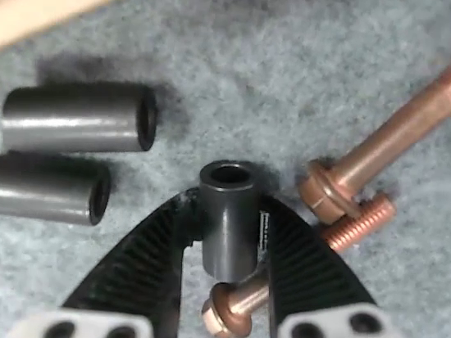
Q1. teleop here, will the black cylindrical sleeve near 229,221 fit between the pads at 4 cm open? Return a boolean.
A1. true

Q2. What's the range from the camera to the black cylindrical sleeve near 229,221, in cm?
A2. 9.9 cm

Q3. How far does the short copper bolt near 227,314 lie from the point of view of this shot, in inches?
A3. 4.8 in

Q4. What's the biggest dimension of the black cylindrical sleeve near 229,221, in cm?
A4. 3.5 cm

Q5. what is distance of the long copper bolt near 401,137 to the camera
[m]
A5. 0.092 m

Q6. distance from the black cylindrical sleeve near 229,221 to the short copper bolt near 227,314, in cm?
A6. 4.1 cm

